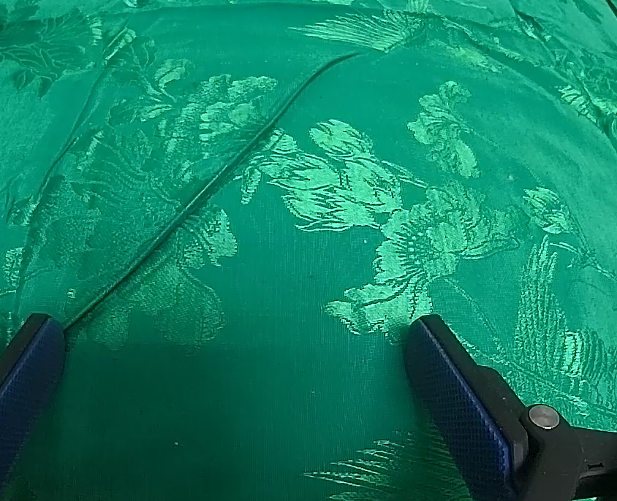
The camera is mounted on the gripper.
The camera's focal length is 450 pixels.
Prompt: For this image, determine the depth of pixel <249, 263>.
[1] 0.13 metres
[2] 0.18 metres
Response: 1

Prompt: Need depth of pixel <101, 1> from the camera.
[1] 0.20 metres
[2] 0.41 metres
Response: 1

Prompt: Which is the more faraway one, pixel <536, 365> or pixel <357, 153>?
[1] pixel <536, 365>
[2] pixel <357, 153>
Response: 2

Prompt: How far off is pixel <501, 161> from whoever took this picture?
[1] 0.16 metres
[2] 0.33 metres
Response: 1

Prompt: Pixel <550, 237> is less than 0.07 metres from camera, true?
[1] No
[2] Yes
Response: 1

Prompt: How far does pixel <249, 263> sit from pixel <357, 153>?
[1] 0.06 metres
[2] 0.22 metres
[3] 0.11 metres
Response: 1

Prompt: What's the distance to pixel <472, 391> from the camera position?
[1] 0.09 metres
[2] 0.16 metres
[3] 0.30 metres
Response: 1

